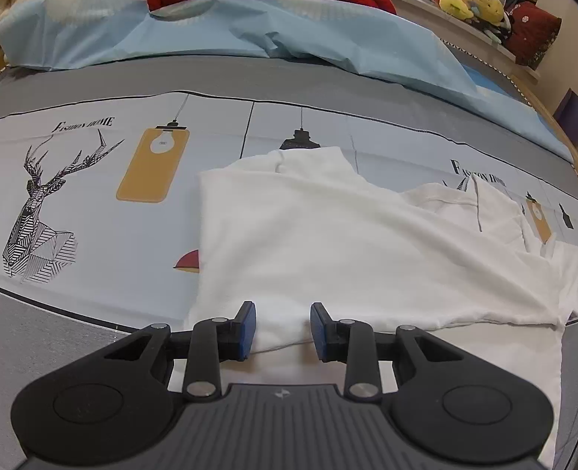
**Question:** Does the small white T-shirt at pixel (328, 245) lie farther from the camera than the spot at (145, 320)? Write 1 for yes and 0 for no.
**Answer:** 1

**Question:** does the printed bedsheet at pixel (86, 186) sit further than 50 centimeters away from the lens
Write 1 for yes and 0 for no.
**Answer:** 0

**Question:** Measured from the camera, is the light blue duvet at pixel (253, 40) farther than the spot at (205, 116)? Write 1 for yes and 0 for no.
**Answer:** 1

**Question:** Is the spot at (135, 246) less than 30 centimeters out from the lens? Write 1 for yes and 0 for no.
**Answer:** 1

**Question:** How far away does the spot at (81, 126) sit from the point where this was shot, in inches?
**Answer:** roughly 11.7 inches

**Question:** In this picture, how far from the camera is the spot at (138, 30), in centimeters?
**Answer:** roughly 41.6 centimeters

